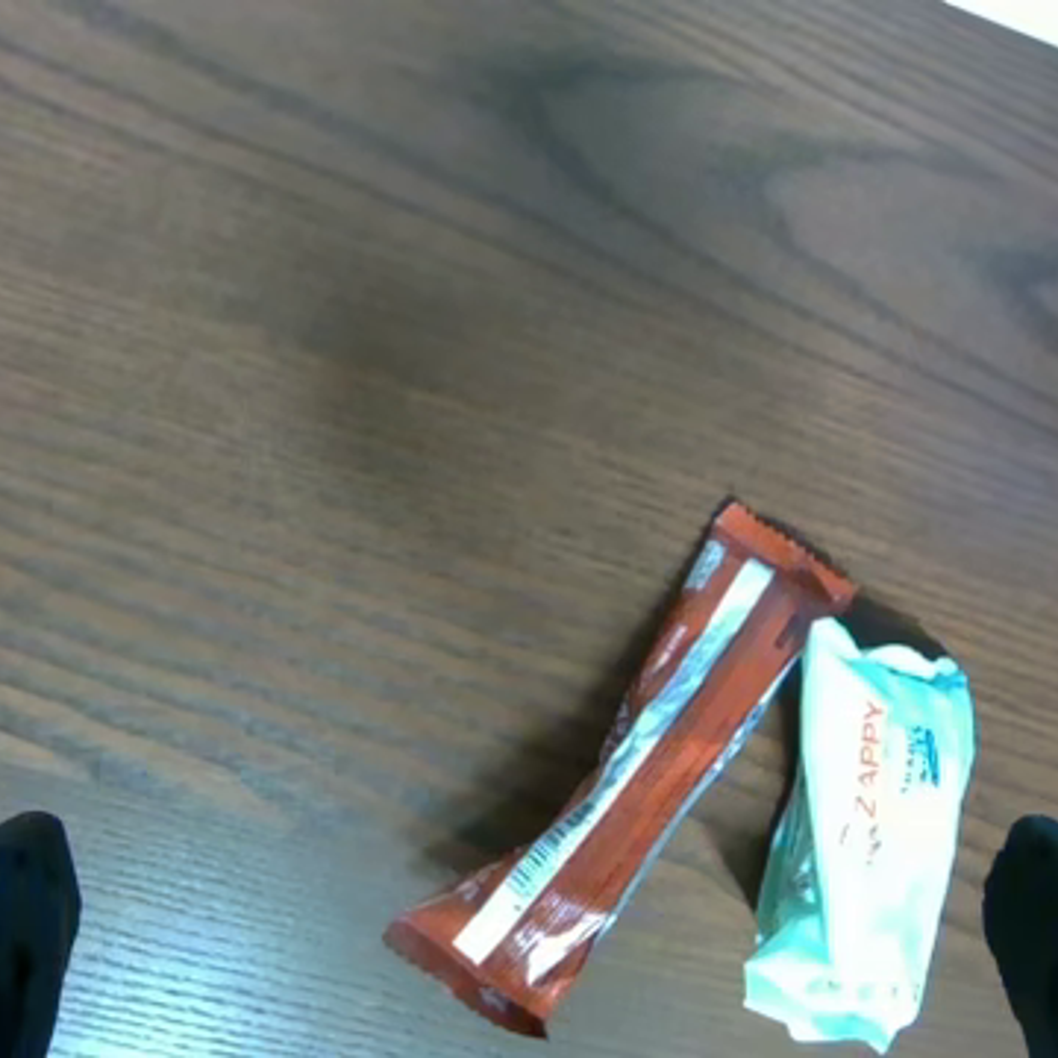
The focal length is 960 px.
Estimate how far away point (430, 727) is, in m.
0.294
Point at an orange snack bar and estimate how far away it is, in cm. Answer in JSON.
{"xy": [501, 936], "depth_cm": 25.4}
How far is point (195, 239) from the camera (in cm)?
30.1
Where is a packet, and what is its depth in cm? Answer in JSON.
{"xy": [859, 865], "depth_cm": 26.5}
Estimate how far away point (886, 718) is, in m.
0.276
